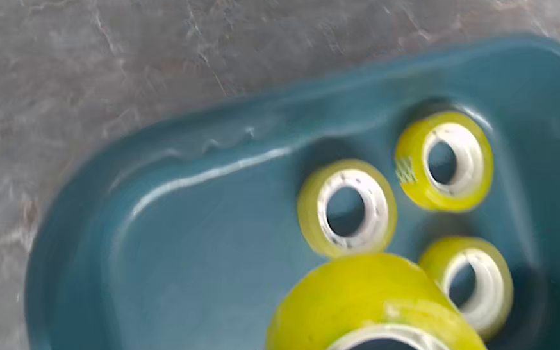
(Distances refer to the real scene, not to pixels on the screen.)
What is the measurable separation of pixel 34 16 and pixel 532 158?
10.09 inches

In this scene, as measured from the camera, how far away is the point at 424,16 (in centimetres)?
24.6

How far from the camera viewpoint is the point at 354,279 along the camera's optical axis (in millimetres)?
105

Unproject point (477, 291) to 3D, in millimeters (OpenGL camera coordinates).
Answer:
(105, -57, -230)

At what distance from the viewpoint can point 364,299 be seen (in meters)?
0.10

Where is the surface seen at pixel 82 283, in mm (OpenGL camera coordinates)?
(-84, -42, -187)

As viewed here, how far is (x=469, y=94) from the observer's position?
0.23 metres

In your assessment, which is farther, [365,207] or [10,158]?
[365,207]

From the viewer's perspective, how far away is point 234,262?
0.680 ft

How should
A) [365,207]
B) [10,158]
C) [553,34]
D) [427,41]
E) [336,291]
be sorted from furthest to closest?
[553,34], [427,41], [365,207], [10,158], [336,291]

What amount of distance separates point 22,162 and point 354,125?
0.515ft

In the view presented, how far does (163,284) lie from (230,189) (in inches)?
1.97

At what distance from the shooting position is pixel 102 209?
0.19 metres

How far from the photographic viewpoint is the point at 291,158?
0.22 m

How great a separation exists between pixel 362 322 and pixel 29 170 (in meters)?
0.16

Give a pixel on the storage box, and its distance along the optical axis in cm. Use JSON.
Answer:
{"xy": [202, 249], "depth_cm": 20.4}

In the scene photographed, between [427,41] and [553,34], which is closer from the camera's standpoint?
[427,41]

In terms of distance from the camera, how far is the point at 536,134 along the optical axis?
0.22 m
